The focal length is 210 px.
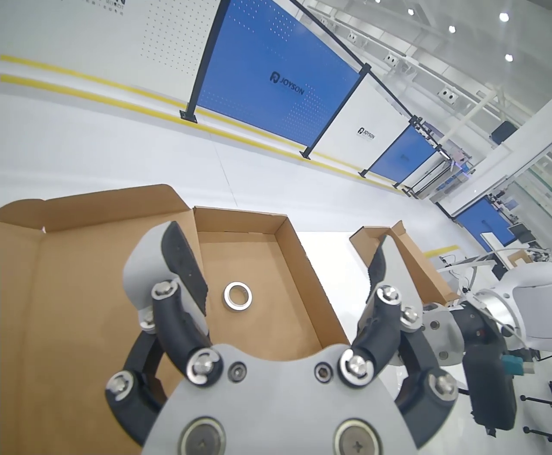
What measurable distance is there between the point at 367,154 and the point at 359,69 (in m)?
1.330

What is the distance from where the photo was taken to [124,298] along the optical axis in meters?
0.266

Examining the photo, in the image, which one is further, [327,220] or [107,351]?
[327,220]

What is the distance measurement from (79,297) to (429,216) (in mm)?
5332

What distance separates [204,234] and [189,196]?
3.311 feet

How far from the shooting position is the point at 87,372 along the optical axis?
0.693 feet

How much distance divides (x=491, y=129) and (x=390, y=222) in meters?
4.047

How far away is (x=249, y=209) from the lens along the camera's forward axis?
5.046ft

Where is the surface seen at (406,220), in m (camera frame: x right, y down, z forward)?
(2.116, -0.124, 3.338)

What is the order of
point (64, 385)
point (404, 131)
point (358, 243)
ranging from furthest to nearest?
point (404, 131) → point (358, 243) → point (64, 385)

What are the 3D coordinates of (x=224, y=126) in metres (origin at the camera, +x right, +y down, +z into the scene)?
(-0.540, -1.030, 2.057)

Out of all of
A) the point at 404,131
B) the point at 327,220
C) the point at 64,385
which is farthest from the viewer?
the point at 404,131

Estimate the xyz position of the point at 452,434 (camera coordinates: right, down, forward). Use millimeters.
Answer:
(389, 462, 395)

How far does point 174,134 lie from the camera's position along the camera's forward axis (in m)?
1.656

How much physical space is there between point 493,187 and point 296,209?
5267 mm

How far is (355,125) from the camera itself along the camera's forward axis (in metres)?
2.595

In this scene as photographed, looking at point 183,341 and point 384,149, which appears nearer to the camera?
point 183,341

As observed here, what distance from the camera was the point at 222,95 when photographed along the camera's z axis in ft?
5.974

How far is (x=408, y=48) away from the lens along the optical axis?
434.2cm

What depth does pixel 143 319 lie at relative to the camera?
8.5 cm

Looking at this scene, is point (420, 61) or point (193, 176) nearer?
point (193, 176)

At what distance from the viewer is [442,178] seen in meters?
4.573

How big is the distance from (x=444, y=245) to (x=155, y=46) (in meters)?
4.771
